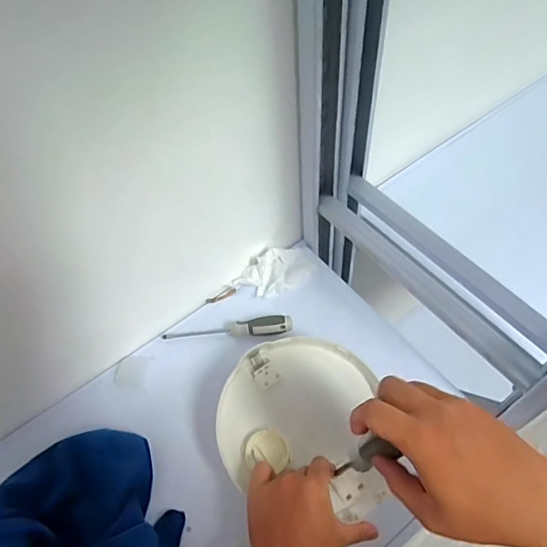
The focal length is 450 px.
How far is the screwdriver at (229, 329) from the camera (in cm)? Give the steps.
Opposite edges: (161, 338), (292, 323)
Actual span parallel to the image plane ≈ 18.9 cm
Apparent span = sqrt((292 - 161)^2 + (338 - 323)^2) = 132 px
Distance from the camera = focal length * actual span / apparent span = 450 * 18.9 / 132 = 64.4 cm
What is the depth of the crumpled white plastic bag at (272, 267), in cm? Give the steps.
Opposite edges: (236, 290), (312, 253)
Actual span parallel to the image plane ≈ 12.9 cm
Apparent span = sqrt((312 - 236)^2 + (290 - 253)^2) = 85 px
Distance from the camera = focal length * actual span / apparent span = 450 * 12.9 / 85 = 68.3 cm
